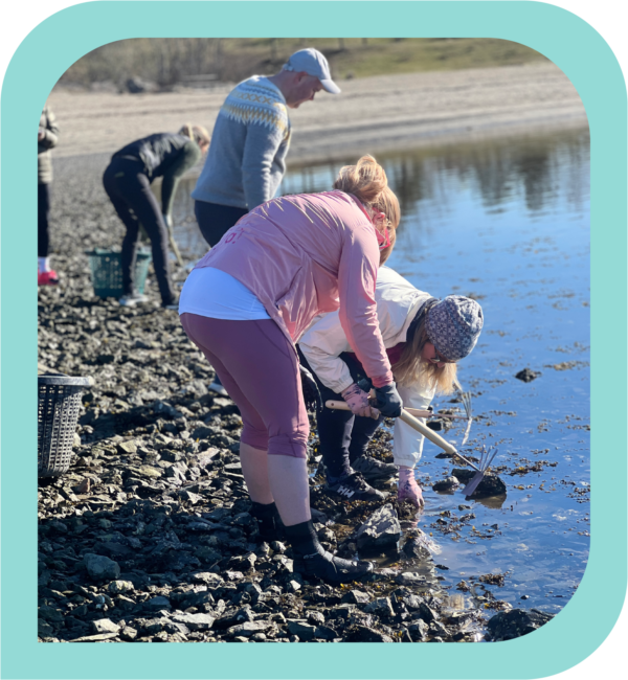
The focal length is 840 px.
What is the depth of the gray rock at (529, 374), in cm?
557.0
